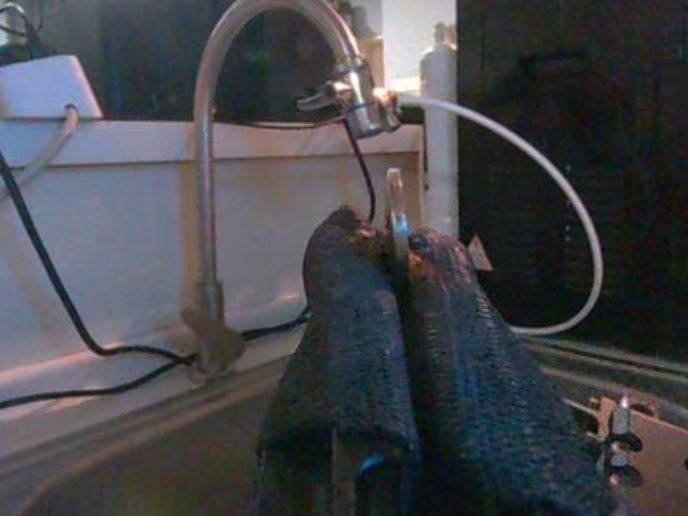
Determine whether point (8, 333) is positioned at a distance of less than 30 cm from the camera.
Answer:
No.
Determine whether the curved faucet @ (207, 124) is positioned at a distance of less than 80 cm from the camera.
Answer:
Yes.
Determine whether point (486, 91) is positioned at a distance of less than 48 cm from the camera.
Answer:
No.
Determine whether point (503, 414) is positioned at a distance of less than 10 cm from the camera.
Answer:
Yes.
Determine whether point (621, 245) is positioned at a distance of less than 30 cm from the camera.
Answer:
No.
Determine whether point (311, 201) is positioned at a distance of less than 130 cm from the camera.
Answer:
Yes.
